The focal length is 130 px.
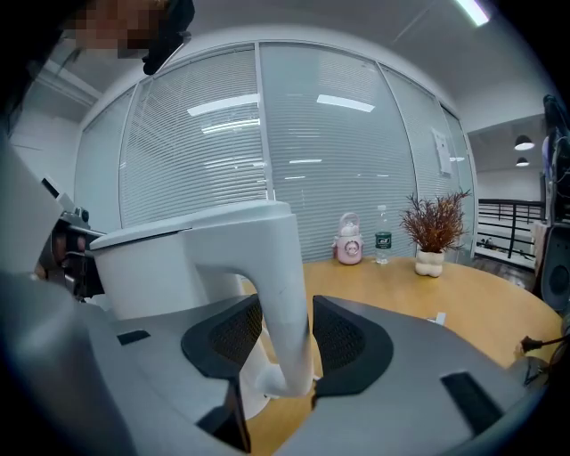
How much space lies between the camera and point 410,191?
733mm

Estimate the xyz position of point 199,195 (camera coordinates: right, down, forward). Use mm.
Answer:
(-457, -179, 629)

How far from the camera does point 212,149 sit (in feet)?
1.978

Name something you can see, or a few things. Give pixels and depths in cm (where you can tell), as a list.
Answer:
- pot (429, 264)
- handle (280, 293): 7.8 cm
- pink bottle (348, 240): 48.2 cm
- water bottle (382, 238)

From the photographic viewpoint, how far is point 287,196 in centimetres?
67.4

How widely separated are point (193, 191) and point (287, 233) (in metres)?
0.759

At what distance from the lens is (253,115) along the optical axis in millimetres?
598

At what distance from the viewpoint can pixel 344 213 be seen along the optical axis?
709 mm

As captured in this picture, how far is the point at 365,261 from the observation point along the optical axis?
506 millimetres

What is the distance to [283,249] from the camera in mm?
77

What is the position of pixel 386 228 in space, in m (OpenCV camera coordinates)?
(0.379, -0.004, 0.438)

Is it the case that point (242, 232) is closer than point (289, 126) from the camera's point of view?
Yes

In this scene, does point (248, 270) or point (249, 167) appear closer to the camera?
point (248, 270)

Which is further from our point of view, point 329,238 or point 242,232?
point 329,238

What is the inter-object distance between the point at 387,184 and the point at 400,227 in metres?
0.303

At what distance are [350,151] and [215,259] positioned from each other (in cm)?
85.6

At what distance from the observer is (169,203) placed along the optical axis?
611 millimetres

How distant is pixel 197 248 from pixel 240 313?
2.02 inches
